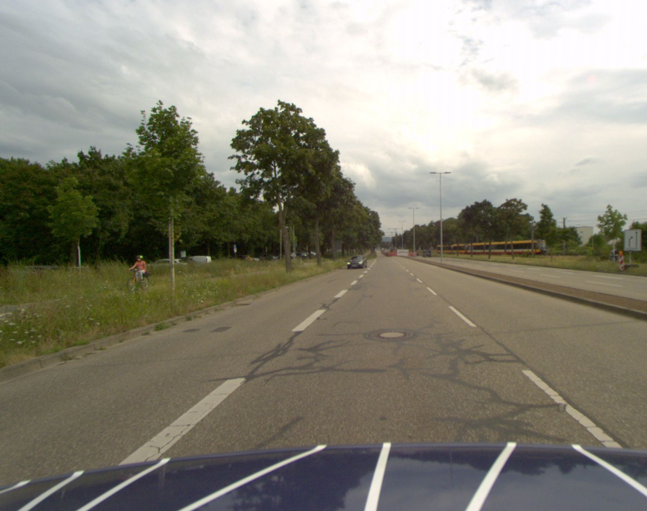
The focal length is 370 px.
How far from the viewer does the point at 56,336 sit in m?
7.41

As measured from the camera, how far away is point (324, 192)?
27.7 meters

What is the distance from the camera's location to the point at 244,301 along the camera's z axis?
14.1m

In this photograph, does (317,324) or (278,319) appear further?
(278,319)

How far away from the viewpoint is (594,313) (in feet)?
27.3

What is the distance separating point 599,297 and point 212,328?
1310 centimetres

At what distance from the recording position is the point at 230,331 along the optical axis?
29.6 ft

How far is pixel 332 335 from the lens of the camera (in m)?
7.85

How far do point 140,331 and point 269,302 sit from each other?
19.4 ft

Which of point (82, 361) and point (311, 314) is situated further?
point (311, 314)

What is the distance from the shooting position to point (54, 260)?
1648 inches

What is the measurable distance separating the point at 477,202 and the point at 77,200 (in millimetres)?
57888

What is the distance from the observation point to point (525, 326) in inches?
304

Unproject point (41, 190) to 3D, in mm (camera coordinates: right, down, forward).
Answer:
(-20927, -4915, 32552)

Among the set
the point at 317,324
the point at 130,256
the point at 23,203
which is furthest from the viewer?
the point at 130,256

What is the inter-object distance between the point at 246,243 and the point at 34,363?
7262cm

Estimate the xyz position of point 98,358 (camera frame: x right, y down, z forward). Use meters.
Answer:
(-3.84, 1.83, 7.31)

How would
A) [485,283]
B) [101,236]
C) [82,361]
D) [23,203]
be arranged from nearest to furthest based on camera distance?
[82,361] < [485,283] < [23,203] < [101,236]

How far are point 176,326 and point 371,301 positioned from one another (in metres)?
6.12

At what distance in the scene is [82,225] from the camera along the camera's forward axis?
21705mm

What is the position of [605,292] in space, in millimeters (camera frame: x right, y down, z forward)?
(11913, 1558, 13708)

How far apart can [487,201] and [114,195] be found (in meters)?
53.8
